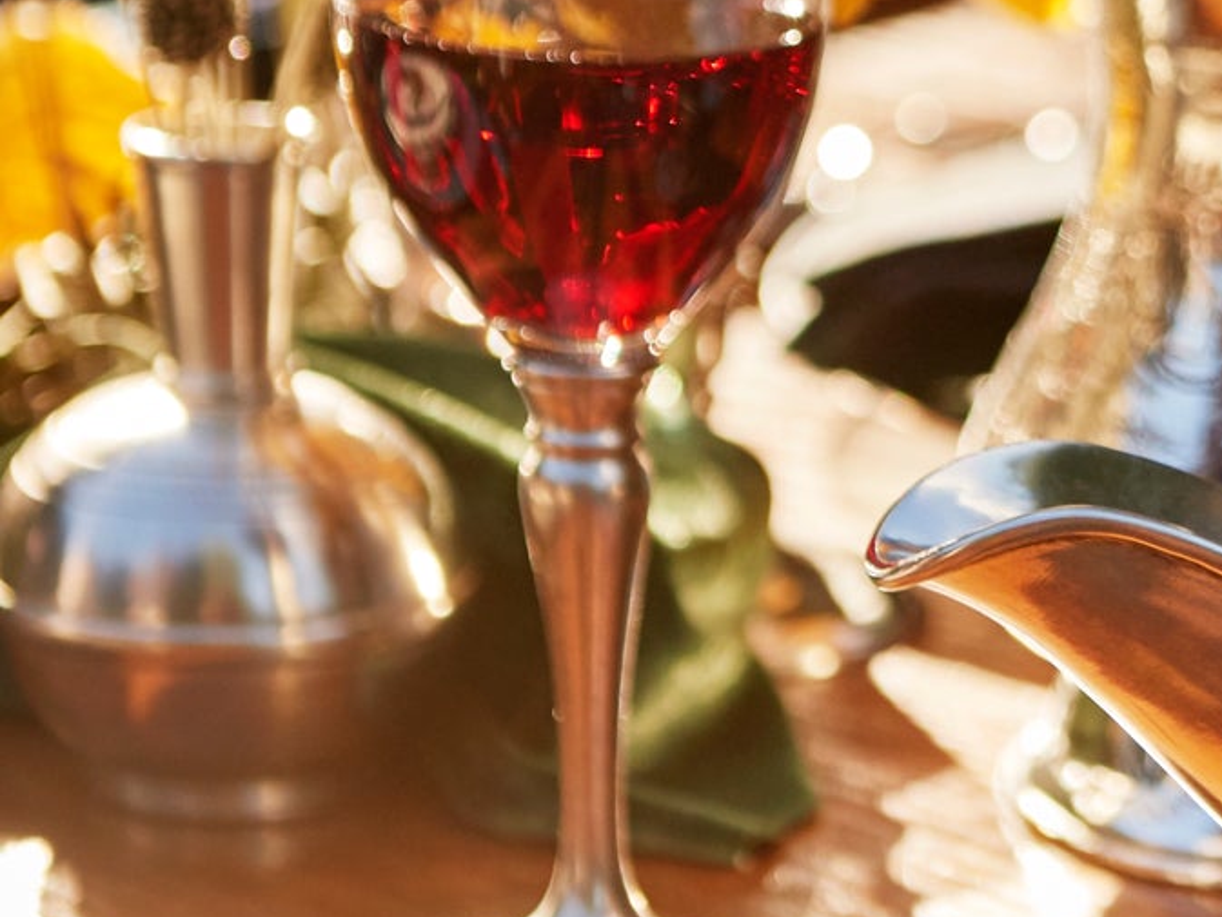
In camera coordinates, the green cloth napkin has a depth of 107 centimetres.
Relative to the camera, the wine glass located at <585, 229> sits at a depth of 97 centimetres.
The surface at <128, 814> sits 105 centimetres from the camera.
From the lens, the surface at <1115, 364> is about 106 centimetres away.
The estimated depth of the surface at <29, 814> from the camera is 105 centimetres.
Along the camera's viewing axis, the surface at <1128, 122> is 108 centimetres out.
